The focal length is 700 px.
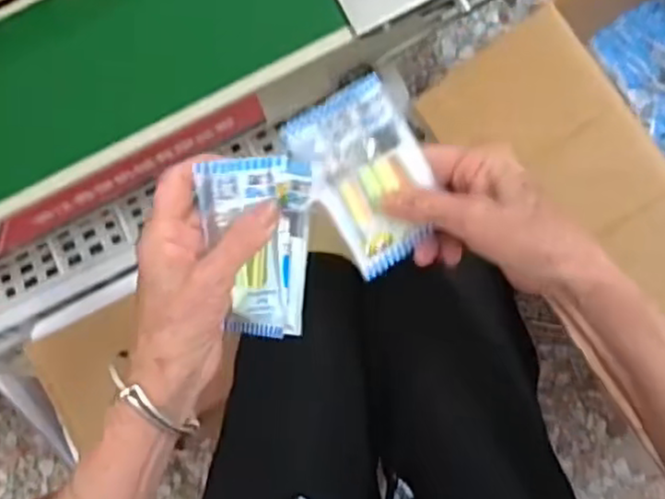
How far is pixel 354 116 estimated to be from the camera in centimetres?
38.8

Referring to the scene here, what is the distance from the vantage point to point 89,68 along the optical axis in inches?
29.47

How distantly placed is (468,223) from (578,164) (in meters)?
0.18

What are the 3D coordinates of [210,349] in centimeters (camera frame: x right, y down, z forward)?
(-6.8, 5.5, 38.6)

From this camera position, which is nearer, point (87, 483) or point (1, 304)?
point (87, 483)

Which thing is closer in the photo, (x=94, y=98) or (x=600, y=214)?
(x=600, y=214)

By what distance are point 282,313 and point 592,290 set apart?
168mm

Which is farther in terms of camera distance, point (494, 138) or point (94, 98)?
point (94, 98)

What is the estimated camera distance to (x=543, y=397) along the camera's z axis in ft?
2.90

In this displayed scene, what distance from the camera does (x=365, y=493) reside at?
536mm

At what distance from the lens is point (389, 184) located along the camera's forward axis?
1.323 ft

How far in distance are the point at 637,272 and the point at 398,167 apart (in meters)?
0.23

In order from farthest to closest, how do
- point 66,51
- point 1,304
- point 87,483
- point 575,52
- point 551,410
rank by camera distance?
point 551,410 → point 66,51 → point 1,304 → point 575,52 → point 87,483

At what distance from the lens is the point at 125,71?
0.77 m

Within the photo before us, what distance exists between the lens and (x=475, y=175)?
1.260ft

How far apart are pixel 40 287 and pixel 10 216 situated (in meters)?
0.14

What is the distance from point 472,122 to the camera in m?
0.53

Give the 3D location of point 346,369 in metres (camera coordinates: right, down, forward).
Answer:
(0.011, 0.090, 0.525)

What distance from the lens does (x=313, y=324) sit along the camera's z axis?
51.5cm

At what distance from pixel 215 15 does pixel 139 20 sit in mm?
78

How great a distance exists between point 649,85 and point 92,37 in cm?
56.8

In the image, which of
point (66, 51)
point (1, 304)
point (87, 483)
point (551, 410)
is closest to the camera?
point (87, 483)

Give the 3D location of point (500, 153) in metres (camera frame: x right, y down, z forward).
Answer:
(0.091, -0.052, 0.379)
